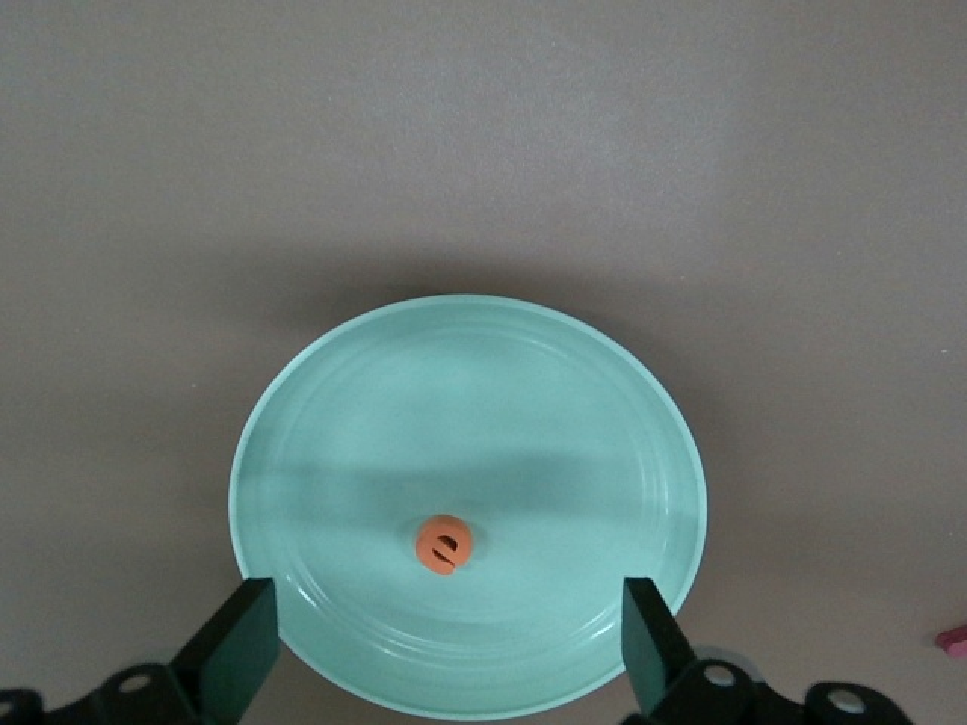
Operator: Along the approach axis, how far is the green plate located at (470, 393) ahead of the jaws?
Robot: Along where the gripper points, the separation between its tips and the green plate located at (470, 393) is 89 millimetres.
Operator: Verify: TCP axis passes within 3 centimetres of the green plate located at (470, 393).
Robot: no
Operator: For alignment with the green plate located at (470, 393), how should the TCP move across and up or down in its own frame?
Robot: To line the gripper up with the green plate located at (470, 393) in its own frame, it should move 3 millimetres right and 44 millimetres up.
